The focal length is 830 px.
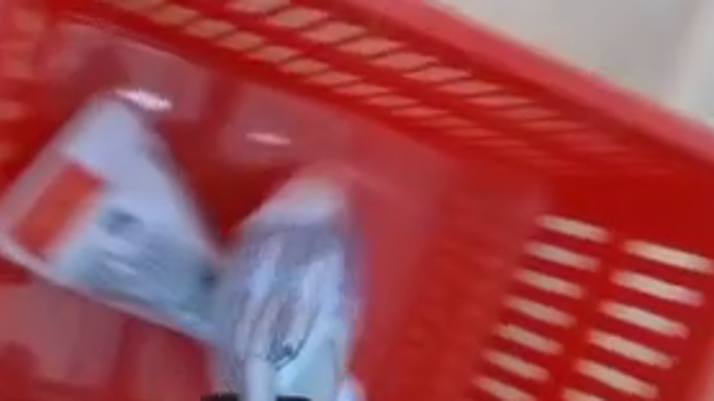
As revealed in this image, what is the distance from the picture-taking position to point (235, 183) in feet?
0.591

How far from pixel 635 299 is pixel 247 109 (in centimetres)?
9.4

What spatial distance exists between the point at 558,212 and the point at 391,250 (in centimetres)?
4.1

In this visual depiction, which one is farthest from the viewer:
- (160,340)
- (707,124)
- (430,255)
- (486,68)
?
(707,124)

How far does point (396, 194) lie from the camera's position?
199 mm

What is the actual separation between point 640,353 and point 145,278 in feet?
0.352

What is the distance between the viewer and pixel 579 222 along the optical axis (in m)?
0.209

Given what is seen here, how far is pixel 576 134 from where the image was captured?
17.0cm

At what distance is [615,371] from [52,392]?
12.2cm

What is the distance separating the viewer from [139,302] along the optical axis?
0.510 ft

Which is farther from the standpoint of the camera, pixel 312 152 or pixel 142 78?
pixel 312 152

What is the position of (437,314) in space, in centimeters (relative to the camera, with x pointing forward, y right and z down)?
(20.9, 1.9, 2.8)

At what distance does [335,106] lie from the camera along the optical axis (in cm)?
18.8

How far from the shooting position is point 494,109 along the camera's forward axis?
16.9 centimetres

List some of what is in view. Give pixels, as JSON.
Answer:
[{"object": "clear wrapped packet", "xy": [288, 314]}]

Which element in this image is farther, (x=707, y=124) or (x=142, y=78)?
(x=707, y=124)

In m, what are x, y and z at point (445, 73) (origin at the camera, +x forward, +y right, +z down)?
(0.157, 0.015, -0.022)

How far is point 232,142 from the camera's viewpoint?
17.8 cm
